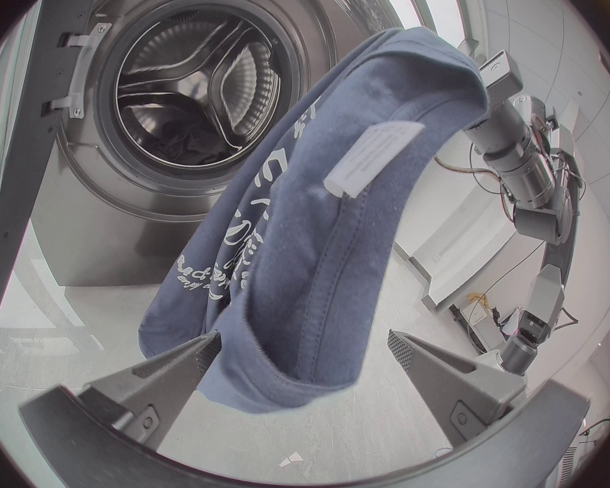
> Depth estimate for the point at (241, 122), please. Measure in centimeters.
The range from the camera to the point at (241, 122) is 49.1 cm.
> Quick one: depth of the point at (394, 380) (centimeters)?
In this image, the depth of the point at (394, 380) is roughly 60.2 cm.
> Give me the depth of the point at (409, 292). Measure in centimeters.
Measured from the camera, the point at (409, 292) is 146.9 cm away.
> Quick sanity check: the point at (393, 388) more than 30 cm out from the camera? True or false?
True
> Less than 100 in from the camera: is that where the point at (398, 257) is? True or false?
True
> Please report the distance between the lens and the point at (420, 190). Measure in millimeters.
From the lens, the point at (420, 190) is about 1977 mm away.
